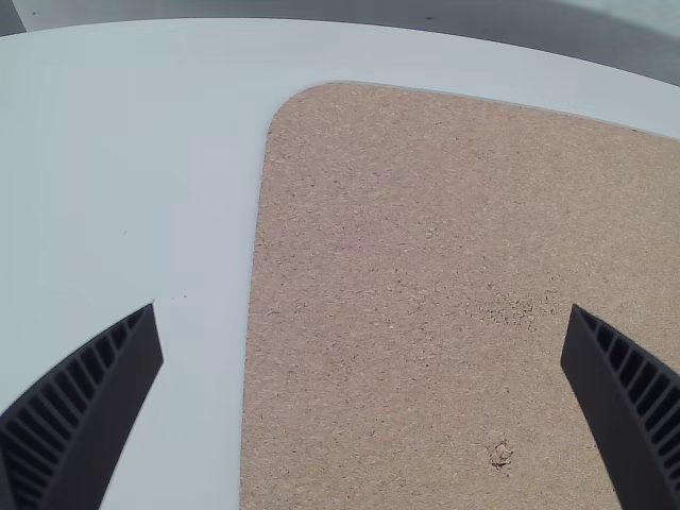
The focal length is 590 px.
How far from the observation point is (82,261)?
26.0cm

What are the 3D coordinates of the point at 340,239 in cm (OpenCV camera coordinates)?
(-1.2, -1.2, 28.0)

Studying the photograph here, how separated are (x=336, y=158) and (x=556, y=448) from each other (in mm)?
183

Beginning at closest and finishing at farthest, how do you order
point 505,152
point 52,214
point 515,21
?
1. point 52,214
2. point 505,152
3. point 515,21

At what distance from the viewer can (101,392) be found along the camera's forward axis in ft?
0.32

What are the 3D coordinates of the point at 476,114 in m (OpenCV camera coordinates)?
(0.061, -0.083, 0.310)

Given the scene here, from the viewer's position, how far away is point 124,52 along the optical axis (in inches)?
11.55

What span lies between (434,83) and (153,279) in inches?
7.22

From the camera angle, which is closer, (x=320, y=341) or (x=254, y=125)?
(x=320, y=341)

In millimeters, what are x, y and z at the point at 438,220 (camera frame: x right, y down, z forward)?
(36, -22, 289)

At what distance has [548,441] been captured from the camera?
266 millimetres

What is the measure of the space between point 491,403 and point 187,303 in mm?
151

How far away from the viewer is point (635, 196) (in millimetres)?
312

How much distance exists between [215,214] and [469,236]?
12.5cm

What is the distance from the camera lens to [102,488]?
92mm

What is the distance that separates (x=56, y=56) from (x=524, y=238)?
293 mm

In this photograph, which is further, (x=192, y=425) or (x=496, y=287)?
(x=496, y=287)

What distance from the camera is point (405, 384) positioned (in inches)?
10.43

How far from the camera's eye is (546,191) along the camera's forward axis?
0.30 metres

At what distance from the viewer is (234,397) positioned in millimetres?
255

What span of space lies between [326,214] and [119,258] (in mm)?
105

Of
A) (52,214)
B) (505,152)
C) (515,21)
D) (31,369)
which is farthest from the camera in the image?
(515,21)
